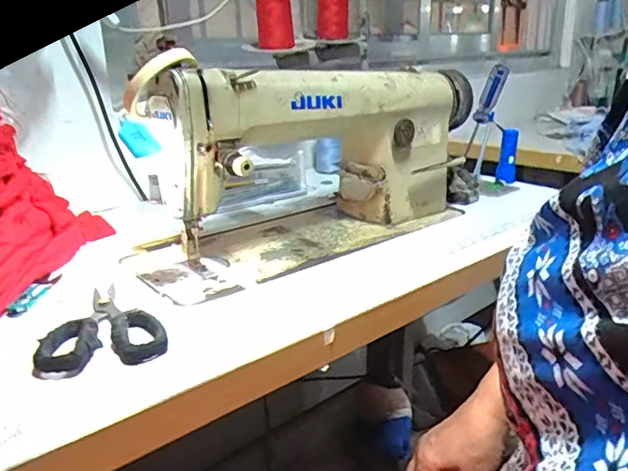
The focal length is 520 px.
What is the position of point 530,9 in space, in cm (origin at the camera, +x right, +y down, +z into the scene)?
(70.4, -73.4, 167.8)

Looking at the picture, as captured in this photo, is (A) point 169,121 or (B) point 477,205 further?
(B) point 477,205

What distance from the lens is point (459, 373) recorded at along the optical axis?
146.9 cm

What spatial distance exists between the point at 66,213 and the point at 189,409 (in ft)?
1.233

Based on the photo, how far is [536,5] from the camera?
166.6 centimetres

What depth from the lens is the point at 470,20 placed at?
1.625m

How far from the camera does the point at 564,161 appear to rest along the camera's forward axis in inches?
44.33

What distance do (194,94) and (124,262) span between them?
0.226 meters

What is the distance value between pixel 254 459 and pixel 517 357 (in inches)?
36.11

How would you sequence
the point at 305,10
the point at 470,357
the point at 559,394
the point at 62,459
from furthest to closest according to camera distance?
the point at 470,357, the point at 305,10, the point at 62,459, the point at 559,394

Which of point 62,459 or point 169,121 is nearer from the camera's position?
point 62,459

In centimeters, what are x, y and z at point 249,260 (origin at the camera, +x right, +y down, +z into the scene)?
(-7.7, 2.9, 61.8)

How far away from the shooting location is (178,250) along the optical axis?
64.1 centimetres

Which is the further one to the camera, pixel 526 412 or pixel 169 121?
pixel 169 121

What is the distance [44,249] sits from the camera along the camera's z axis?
577 mm

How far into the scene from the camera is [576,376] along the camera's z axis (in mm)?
225

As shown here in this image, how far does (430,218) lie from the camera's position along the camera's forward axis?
76.9 cm

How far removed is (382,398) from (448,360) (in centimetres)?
36.4

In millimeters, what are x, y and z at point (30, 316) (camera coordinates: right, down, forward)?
(-274, 78, 499)

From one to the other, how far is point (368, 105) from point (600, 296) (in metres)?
0.469

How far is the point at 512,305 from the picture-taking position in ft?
0.943

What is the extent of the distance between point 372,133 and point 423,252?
0.619ft

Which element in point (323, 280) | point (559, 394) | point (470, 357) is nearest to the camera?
point (559, 394)
